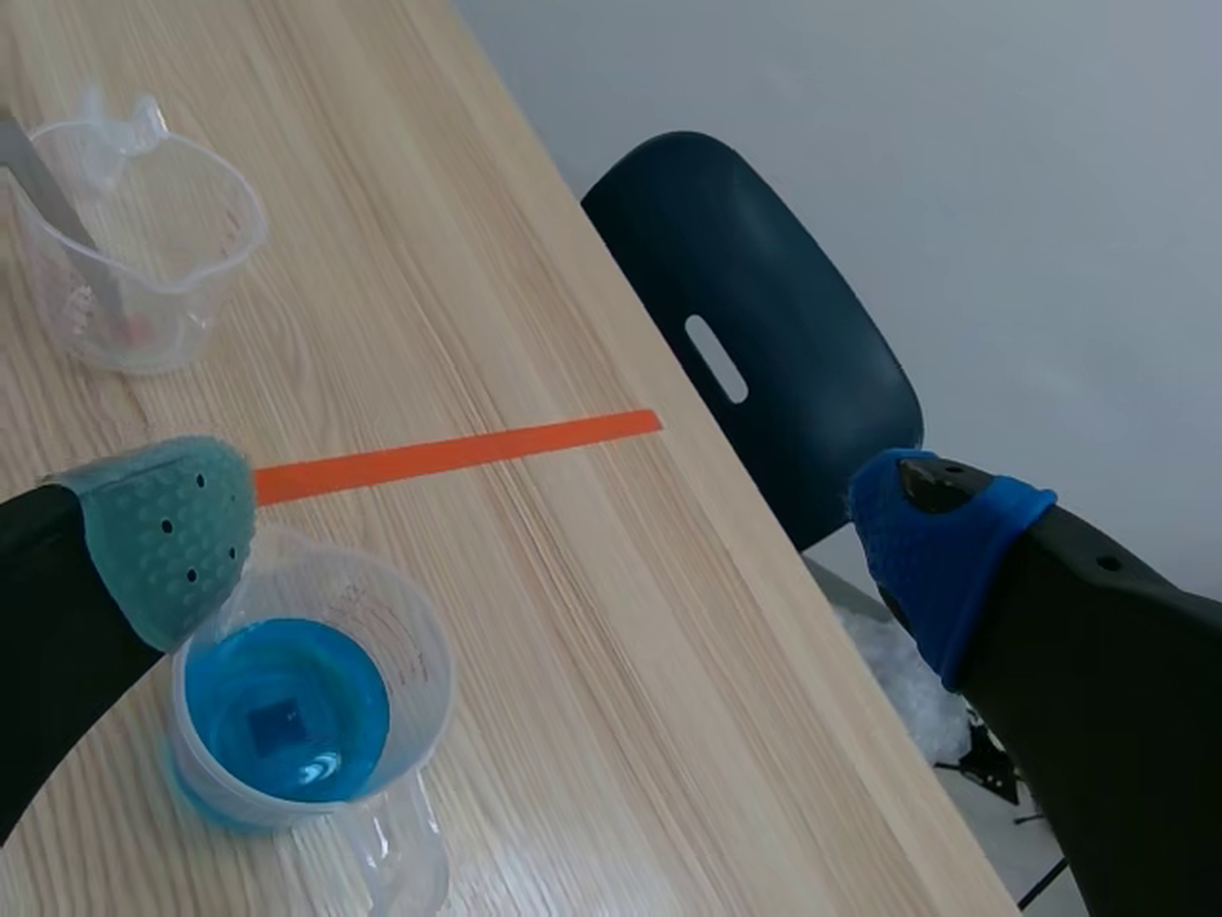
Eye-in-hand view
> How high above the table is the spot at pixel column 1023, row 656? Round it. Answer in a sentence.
It's 30 cm up.
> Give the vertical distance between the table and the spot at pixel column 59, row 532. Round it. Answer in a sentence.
It's 26 cm up.
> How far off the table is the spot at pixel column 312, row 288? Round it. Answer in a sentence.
It's 0 cm up.
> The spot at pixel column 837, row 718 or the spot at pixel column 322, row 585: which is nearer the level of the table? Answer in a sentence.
The spot at pixel column 837, row 718 is lower.
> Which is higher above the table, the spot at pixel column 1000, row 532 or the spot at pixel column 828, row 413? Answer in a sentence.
The spot at pixel column 1000, row 532 is higher.
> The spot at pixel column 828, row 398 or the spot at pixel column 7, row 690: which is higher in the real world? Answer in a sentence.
It's the spot at pixel column 7, row 690.
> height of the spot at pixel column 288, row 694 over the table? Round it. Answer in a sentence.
Its height is 2 cm.
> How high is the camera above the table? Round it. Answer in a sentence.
It's 35 cm up.
